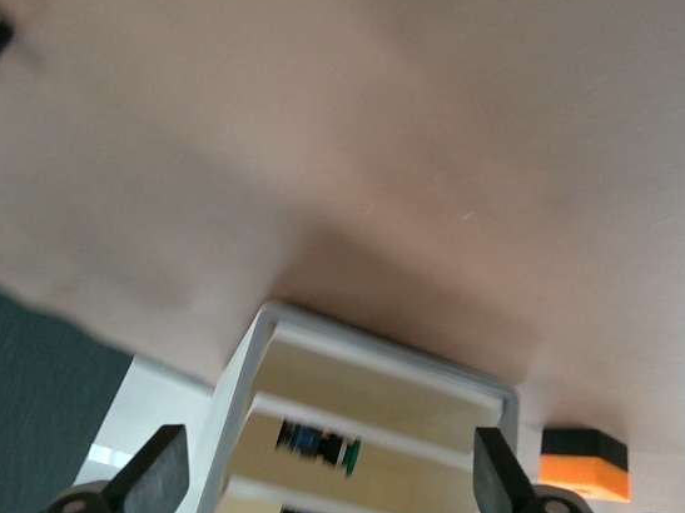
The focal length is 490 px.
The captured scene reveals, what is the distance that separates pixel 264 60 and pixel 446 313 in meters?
0.248

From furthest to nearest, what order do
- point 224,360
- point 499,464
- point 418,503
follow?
1. point 224,360
2. point 418,503
3. point 499,464

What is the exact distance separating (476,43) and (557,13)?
30mm

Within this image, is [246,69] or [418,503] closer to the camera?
[246,69]

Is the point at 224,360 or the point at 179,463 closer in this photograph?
the point at 179,463

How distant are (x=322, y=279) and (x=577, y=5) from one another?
27.4 cm

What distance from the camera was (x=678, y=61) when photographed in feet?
0.556

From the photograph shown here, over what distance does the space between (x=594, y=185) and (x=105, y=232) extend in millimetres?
383

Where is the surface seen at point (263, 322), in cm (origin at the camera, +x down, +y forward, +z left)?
(5.9, 43.3, 7.0)

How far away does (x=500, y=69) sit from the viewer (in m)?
0.191

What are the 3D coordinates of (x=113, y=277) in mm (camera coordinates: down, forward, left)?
(22, 522, 243)

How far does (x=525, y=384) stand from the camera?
1.584 ft

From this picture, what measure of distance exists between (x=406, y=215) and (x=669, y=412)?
1.199ft

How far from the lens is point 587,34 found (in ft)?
0.559

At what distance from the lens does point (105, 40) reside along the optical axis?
0.236 meters

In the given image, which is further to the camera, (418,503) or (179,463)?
(418,503)

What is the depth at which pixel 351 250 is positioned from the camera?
0.345m

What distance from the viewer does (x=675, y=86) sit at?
0.177m

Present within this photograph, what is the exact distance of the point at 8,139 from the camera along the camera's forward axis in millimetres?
337

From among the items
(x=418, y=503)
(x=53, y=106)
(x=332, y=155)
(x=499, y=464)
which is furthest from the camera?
(x=418, y=503)

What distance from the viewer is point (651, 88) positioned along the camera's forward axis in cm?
18.0

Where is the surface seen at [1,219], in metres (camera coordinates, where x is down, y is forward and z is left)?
(-0.034, 0.465, 0.319)

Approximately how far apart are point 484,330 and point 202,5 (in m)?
0.312
